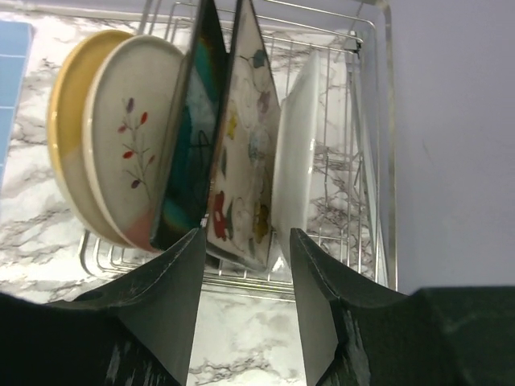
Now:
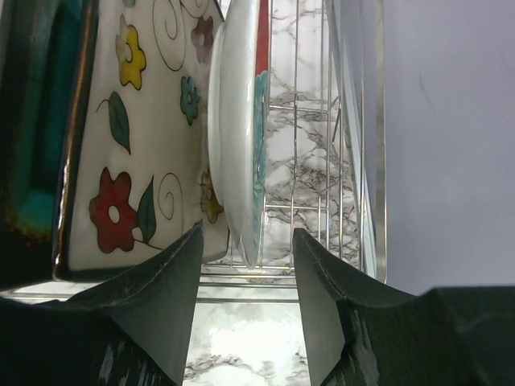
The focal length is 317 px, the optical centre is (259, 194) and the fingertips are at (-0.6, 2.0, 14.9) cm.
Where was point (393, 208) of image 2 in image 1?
[403, 247]
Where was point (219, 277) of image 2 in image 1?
[256, 291]
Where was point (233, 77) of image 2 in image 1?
[299, 136]
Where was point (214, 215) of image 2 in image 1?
[259, 237]
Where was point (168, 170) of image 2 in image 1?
[240, 195]
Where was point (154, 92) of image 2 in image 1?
[238, 141]
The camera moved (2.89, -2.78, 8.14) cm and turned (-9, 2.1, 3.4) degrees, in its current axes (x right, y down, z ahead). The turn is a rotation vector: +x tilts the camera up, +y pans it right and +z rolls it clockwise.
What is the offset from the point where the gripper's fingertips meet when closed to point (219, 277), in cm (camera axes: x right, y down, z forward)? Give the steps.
Match in image 1: (256, 291)
Lens distortion: small
With the camera's turn undone = (256, 291) rotated by (9, -2.1, -3.4) degrees = (249, 239)
Shift in y = 239 - 277 = -38 px
Pixels from centre = 239 - 194 = 45 px
Depth = (focal length * move down - pixels from centre * move ahead) / shift = (317 * (-2.78) - 45 * 8.14) / (-38) = (-881.26 - 366.3) / (-38) = -1247.56 / (-38) = 32.8 cm
Right of the camera = (x - centre x) * depth / focal length = (219 - 259) * 32.8 / 317 = -4.1 cm
Down from the camera = (y - centre y) * depth / focal length = (277 - 194) * 32.8 / 317 = 8.6 cm
From the fingertips = (right, down, depth) - fingertips = (-4.1, 8.6, 32.8) - (-0.6, 2.0, 14.9) = (-3.5, 6.6, 17.9) cm
Would the fingertips close on that exact spot? no
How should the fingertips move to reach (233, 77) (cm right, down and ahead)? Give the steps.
Match in image 1: (299, 136)
Lens distortion: small
With the camera's turn undone = (299, 136) rotated by (9, -2.1, -3.4) degrees = (284, 81)
Shift in x = 284 - 233 = 51 px
Pixels from centre = 284 - 259 = 25 px
Depth = (focal length * move right - pixels from centre * move ahead) / shift = (317 * 2.89 - 25 * 8.14) / 51 = (916.13 - 203.5) / 51 = 712.63 / 51 = 14.0 cm
Right of the camera = (x - centre x) * depth / focal length = (233 - 259) * 14.0 / 317 = -1.1 cm
Down from the camera = (y - centre y) * depth / focal length = (77 - 194) * 14.0 / 317 = -5.2 cm
From the fingertips = (right, down, depth) - fingertips = (-1.1, -5.2, 14.0) - (-0.6, 2.0, 14.9) = (-0.5, -7.2, -0.9) cm
Would the fingertips close on that exact spot? no
